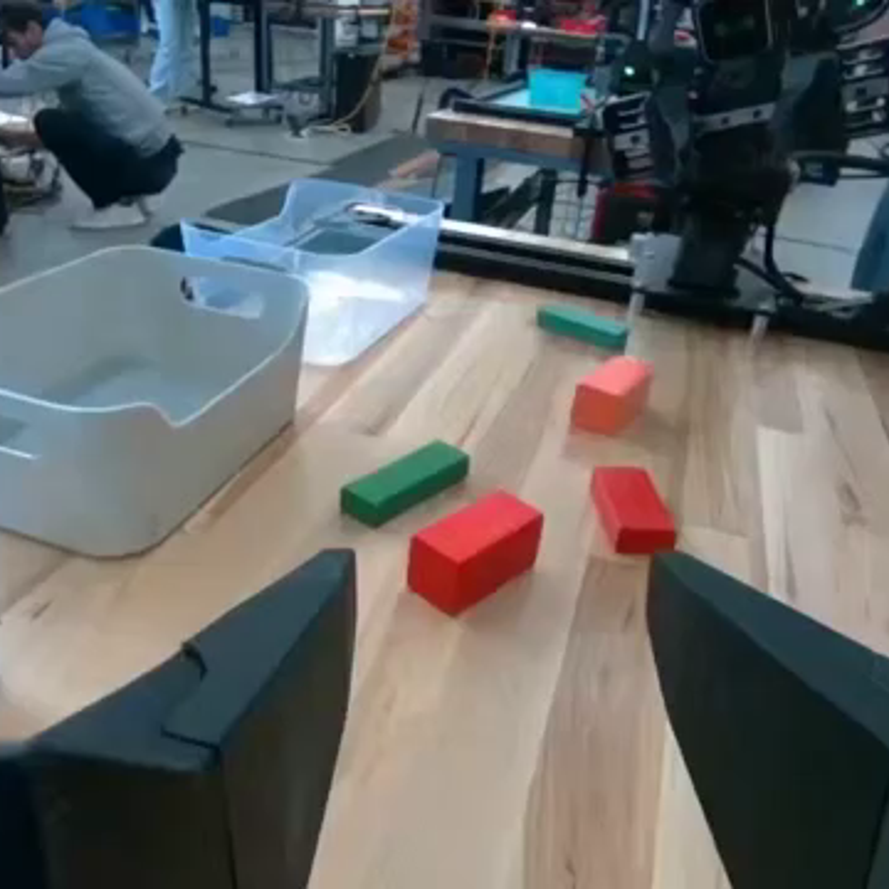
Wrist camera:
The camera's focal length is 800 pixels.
lateral move to align with the white bin at (109, 430):
Left by 6 in
the green block at (428, 470) left-right relation to gripper:
Left
the red block at (472, 551) distance from fingertips:
9 in
forward gap from the fingertips along the gripper's axis to the white bin at (109, 430):
8 in
the green block at (428, 470) approach depth from the fingertips:
12 in
